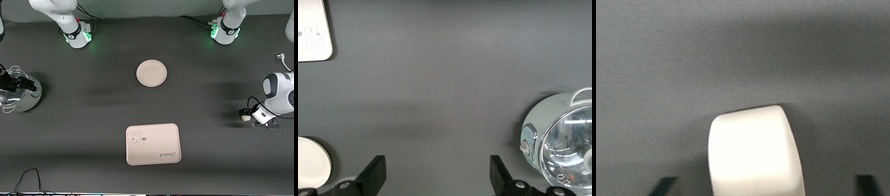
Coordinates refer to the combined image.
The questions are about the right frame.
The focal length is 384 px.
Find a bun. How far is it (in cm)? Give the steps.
Location: (758, 175)
Edges: (712, 185), (801, 169)
Span in pixels = sqrt((801 - 712)^2 + (185 - 169)^2) = 90 px
Physical span: about 3.5 cm
Distance from the camera = focal length * physical span / span in pixels = 384 * 3.5 / 90 = 14.9 cm
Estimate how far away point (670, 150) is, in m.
0.181
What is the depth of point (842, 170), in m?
0.188
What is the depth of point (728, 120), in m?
0.167
